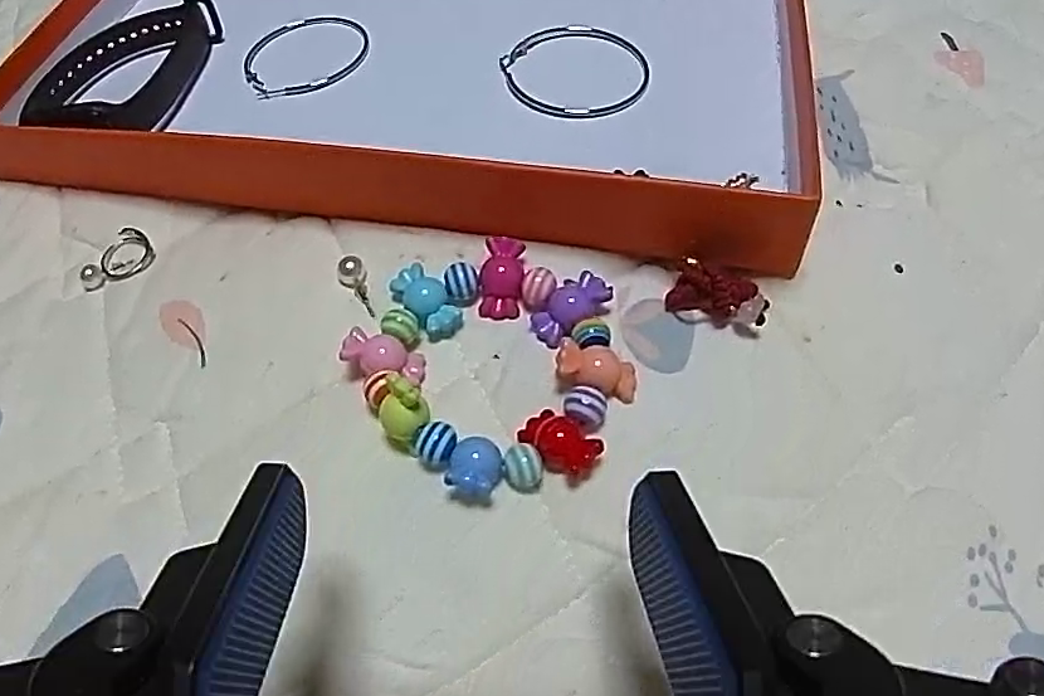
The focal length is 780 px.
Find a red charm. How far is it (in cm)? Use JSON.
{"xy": [554, 433], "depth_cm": 14.8}
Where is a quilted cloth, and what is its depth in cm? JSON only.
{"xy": [1008, 422], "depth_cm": 14.2}
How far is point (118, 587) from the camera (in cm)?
13.8
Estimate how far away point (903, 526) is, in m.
0.131
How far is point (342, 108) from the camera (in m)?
0.226
